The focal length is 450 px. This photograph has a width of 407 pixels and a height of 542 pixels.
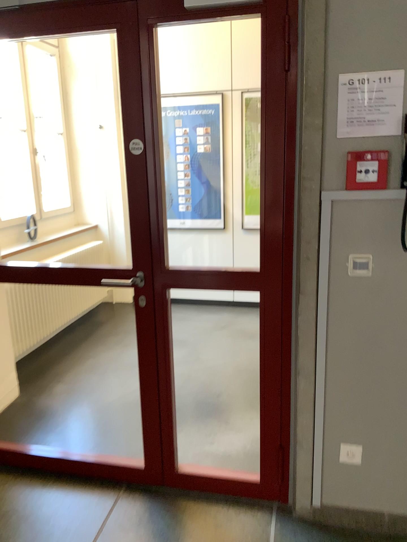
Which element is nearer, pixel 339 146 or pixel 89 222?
pixel 339 146

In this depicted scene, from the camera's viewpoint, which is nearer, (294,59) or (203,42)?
(294,59)

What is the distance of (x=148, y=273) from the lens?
6.38 ft

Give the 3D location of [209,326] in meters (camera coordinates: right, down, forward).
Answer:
(0.07, 0.58, 4.28)

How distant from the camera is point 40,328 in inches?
145

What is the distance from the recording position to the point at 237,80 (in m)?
4.23

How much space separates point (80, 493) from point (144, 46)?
6.61ft

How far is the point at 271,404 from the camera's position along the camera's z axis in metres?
1.97

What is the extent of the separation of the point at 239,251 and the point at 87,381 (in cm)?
205

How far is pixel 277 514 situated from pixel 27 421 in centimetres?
159

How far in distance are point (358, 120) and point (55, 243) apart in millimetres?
3203

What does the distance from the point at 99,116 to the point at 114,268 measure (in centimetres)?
306

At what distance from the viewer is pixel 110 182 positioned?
4.73 m

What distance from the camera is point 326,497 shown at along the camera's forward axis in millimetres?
1925

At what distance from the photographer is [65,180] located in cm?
473

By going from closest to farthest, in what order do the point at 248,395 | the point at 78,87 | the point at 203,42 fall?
the point at 248,395 < the point at 203,42 < the point at 78,87

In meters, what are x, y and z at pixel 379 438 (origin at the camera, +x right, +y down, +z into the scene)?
(0.72, 0.70, 1.84)

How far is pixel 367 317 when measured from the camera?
5.67ft

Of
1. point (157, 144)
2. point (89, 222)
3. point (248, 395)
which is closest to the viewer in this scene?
point (157, 144)

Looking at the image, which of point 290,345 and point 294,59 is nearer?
point 294,59

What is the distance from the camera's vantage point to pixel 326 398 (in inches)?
72.8

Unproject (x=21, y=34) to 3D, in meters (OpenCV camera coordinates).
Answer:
(-0.74, -0.95, 1.85)

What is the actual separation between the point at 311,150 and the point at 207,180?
296 centimetres
